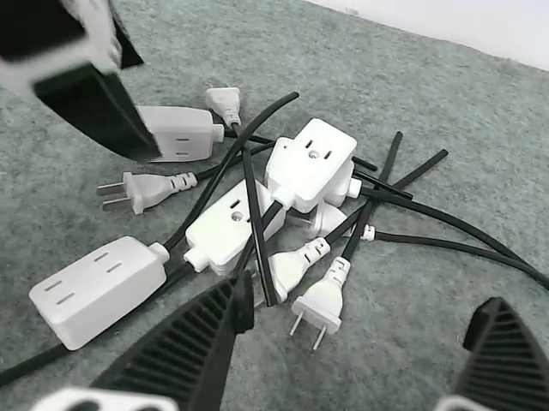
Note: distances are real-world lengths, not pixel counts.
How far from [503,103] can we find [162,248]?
1.048 ft

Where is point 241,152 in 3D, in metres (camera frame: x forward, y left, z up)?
(0.248, 0.027, 0.034)

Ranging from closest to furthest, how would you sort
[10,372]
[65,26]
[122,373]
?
[122,373] < [65,26] < [10,372]

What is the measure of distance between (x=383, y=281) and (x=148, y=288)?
0.124 metres

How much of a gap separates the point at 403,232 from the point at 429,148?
0.285 ft

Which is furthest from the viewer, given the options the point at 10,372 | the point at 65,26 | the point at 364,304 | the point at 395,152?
the point at 395,152

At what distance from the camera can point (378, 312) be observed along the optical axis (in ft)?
0.676

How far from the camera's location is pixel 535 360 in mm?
87

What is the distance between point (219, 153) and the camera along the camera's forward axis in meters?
0.255

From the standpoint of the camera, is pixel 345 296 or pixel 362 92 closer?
pixel 345 296

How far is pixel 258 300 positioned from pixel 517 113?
11.41 inches

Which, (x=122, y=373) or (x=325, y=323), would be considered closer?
(x=122, y=373)

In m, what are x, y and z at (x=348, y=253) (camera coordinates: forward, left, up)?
(0.215, -0.037, -0.027)

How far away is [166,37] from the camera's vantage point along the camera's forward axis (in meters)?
0.321

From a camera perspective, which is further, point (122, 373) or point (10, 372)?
point (10, 372)

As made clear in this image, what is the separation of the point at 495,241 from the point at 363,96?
0.152 m

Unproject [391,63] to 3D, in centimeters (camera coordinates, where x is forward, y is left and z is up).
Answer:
(35.5, -9.9, 13.0)

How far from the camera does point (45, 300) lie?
156mm

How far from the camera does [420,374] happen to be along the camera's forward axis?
0.190 metres

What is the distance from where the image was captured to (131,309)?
17.3cm

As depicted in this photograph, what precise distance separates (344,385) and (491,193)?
0.176m

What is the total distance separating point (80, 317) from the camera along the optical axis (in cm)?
15.3

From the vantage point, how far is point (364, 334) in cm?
19.7
